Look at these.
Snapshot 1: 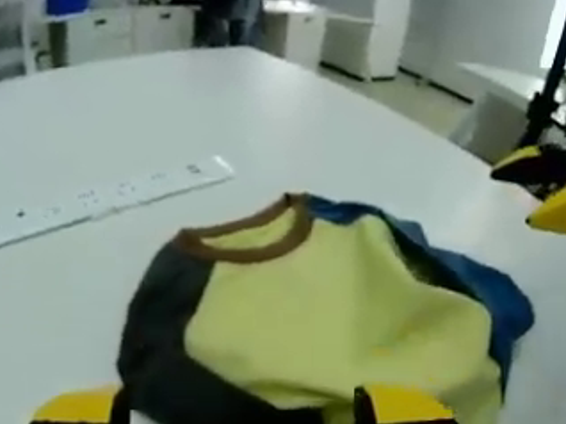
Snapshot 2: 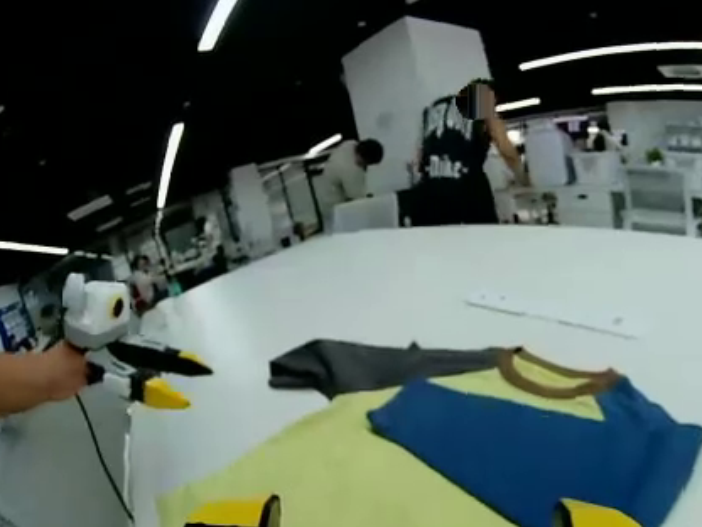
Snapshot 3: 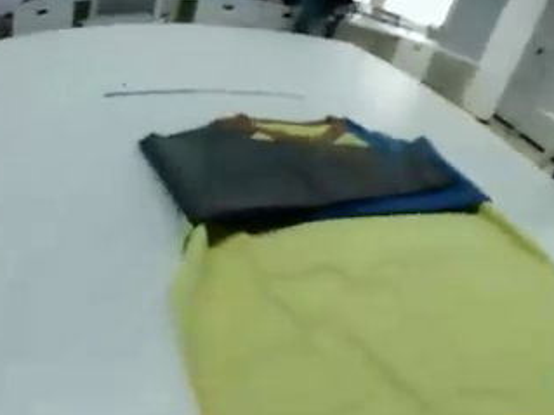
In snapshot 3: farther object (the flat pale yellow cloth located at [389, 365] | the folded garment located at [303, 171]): The folded garment.
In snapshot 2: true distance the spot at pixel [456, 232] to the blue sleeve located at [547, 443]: 104.5 centimeters.
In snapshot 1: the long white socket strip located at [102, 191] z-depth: 35.9 centimeters.
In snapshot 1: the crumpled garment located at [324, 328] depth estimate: 26.5 centimeters.
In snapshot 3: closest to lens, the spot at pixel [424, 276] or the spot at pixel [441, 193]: The spot at pixel [424, 276].
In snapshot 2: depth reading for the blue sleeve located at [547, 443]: 22.4 centimeters.
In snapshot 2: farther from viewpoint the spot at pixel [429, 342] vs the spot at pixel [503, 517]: The spot at pixel [429, 342].
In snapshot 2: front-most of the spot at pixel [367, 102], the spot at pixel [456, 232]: The spot at pixel [456, 232].
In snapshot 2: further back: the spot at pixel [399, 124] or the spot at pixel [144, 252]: The spot at pixel [144, 252].
